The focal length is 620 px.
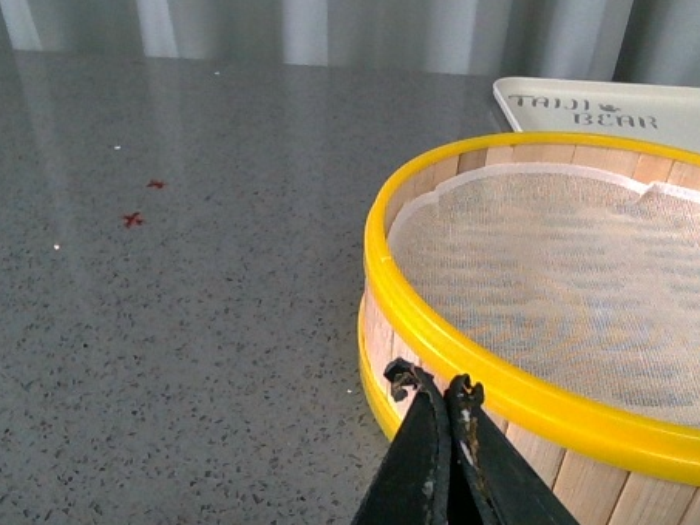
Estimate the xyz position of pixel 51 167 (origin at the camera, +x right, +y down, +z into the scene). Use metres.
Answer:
(-0.206, -0.065, 0.434)

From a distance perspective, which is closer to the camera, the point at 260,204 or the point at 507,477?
the point at 507,477

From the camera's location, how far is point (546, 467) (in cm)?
17.5

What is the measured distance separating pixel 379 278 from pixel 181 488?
0.10 m

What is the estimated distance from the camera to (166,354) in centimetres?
27.3

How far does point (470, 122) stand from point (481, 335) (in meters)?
0.35

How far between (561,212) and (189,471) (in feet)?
0.74

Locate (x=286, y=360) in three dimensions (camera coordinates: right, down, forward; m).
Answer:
(-0.028, 0.043, 0.271)

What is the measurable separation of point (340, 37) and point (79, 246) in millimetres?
403

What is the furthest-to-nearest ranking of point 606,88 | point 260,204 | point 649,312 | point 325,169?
point 606,88 > point 325,169 > point 260,204 > point 649,312

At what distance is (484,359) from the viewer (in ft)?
0.58

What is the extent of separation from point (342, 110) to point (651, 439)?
0.45 m

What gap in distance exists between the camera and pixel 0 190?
1.322 ft

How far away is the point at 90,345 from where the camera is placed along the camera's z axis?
10.90 inches

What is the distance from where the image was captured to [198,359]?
0.887 ft

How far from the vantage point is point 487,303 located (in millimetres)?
262

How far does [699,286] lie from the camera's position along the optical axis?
279 millimetres

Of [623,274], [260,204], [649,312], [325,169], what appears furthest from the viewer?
[325,169]

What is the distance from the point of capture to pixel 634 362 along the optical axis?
0.23 meters

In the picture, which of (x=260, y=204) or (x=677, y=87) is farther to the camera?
(x=677, y=87)

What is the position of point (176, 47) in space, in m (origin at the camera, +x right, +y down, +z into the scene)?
(-0.183, -0.229, 0.667)

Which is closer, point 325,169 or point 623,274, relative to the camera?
point 623,274

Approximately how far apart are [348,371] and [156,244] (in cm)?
14.8
